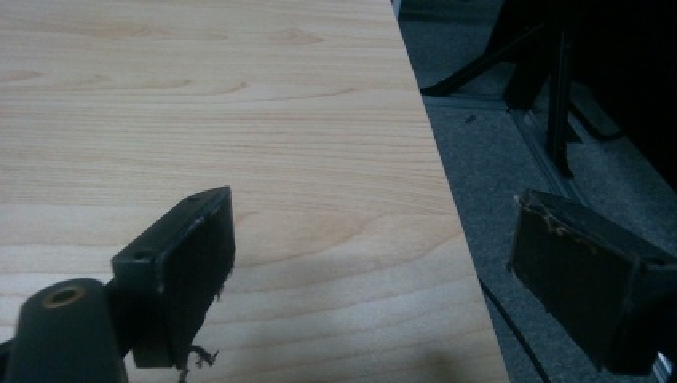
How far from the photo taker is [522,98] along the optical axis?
1.185m

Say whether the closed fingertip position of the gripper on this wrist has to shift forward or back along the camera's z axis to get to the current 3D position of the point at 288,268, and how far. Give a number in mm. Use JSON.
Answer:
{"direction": "forward", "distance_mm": 19}

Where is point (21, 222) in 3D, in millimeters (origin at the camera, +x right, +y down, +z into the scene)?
(-124, 12, 135)

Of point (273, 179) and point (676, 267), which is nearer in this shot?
point (676, 267)

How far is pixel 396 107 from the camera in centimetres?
20.6

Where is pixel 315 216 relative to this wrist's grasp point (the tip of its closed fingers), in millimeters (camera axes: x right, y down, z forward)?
(-18, 4, 36)

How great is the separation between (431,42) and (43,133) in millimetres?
1506

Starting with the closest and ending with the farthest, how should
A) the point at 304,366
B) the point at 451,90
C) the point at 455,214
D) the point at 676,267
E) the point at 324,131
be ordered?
1. the point at 676,267
2. the point at 304,366
3. the point at 455,214
4. the point at 324,131
5. the point at 451,90

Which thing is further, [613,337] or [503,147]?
[503,147]

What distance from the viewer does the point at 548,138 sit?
1.067m

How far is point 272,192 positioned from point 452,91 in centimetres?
123.5

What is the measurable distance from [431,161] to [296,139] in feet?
0.232

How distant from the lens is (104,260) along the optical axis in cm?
12.8

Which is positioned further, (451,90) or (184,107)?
(451,90)

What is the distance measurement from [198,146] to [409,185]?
0.344 feet

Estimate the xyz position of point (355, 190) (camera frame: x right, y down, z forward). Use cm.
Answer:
(0.8, 0.0, 16.0)

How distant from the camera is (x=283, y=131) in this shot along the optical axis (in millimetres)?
183

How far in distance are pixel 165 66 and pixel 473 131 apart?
1.115 m

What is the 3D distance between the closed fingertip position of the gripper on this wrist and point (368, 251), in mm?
32

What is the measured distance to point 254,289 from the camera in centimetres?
12.5

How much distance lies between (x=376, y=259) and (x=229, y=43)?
188mm

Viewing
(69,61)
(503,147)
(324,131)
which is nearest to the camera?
(324,131)

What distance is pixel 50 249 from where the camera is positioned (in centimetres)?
12.9

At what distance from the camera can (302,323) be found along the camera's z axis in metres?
0.118

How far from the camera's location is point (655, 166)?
1.062 metres

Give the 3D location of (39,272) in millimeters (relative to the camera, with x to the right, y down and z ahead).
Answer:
(-106, 29, 123)

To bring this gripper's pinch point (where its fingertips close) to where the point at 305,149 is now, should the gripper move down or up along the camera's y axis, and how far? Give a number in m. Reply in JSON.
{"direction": "up", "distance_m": 0.028}
